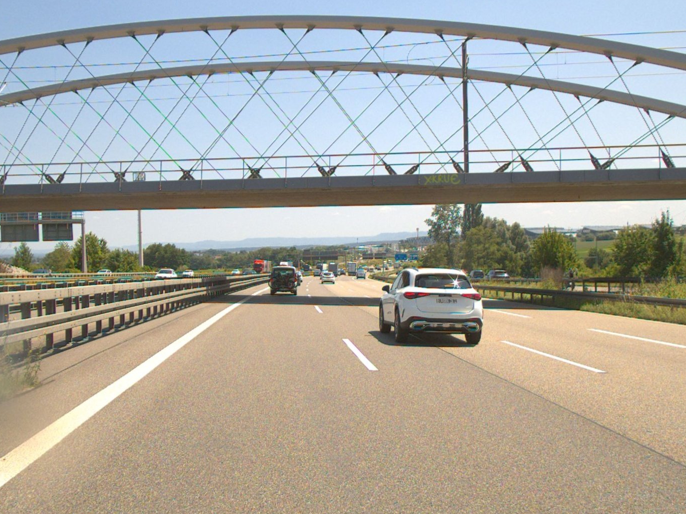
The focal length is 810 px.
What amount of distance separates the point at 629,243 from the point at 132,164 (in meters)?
54.7

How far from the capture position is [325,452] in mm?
6795

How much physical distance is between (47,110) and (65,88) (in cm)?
1012

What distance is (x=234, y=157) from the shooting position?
41879mm

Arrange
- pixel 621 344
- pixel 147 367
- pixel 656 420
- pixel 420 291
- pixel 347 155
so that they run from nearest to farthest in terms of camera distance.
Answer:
pixel 656 420 < pixel 147 367 < pixel 420 291 < pixel 621 344 < pixel 347 155

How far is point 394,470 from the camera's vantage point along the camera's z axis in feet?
20.5

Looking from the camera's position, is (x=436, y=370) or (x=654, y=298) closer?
(x=436, y=370)

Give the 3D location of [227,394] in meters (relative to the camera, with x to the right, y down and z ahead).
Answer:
(-1.42, 1.62, 9.84)

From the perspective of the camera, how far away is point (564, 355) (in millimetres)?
15754

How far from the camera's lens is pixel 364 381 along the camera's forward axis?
37.4ft

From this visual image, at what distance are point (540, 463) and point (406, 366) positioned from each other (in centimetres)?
676

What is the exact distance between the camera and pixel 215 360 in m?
13.6

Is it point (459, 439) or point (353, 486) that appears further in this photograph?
point (459, 439)

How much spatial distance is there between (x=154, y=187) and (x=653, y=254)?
170 feet

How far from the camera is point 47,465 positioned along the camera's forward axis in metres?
6.14

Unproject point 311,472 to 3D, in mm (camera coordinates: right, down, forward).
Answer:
(-241, 1567, 6143)

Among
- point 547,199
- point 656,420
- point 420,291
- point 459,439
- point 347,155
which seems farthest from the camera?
point 547,199

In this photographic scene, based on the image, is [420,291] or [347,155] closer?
[420,291]

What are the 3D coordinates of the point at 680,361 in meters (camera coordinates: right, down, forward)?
(6.10, 1.80, 14.96)

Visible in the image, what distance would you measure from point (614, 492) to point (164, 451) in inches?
141

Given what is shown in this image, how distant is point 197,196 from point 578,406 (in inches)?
1402

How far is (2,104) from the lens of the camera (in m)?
54.6

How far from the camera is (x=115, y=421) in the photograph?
8084 millimetres
